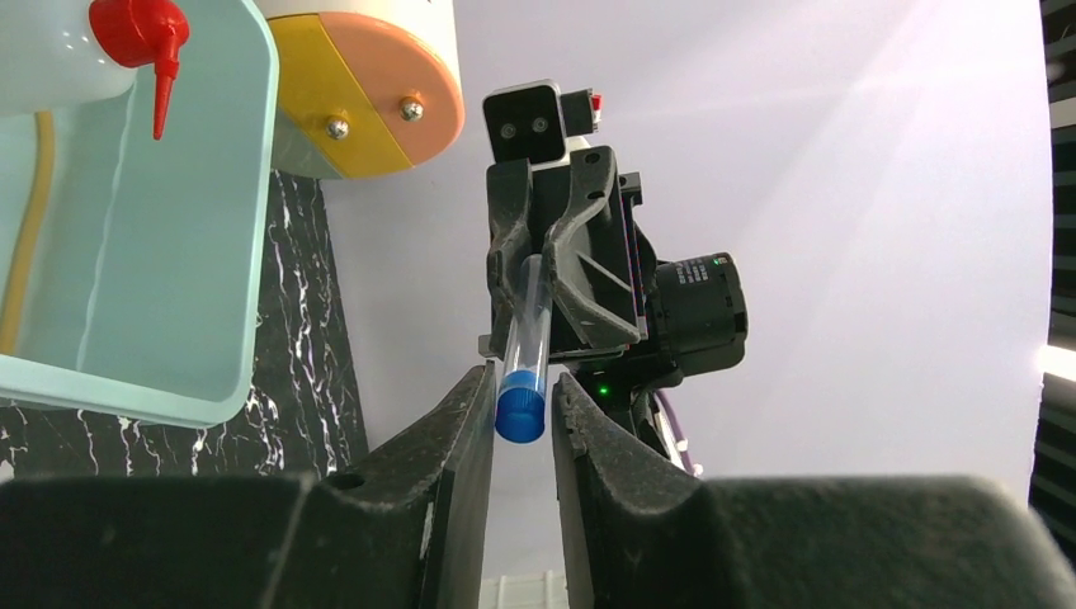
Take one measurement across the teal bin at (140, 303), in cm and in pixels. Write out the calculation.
Physical span ≈ 14.8 cm
Edges: (48, 198), (264, 217)
Apparent span = √((264 − 48)² + (217 − 198)²) = 217 px
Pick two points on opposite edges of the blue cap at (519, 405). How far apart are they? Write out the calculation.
Physical span ≈ 1.8 cm
Edges: (519, 371), (519, 442)
Apparent span = 442 − 371 = 71 px
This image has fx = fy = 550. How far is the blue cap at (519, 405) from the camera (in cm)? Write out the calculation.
Distance = focal length × physical span ÷ apparent span = 550 × 1.8 ÷ 71 = 13.9 cm
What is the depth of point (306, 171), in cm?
59.7
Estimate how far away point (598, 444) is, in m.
0.09
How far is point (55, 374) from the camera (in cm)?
20.6
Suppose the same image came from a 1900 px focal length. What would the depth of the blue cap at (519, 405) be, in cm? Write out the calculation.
Distance = focal length × physical span ÷ apparent span = 1900 × 1.8 ÷ 71 = 48.2 cm
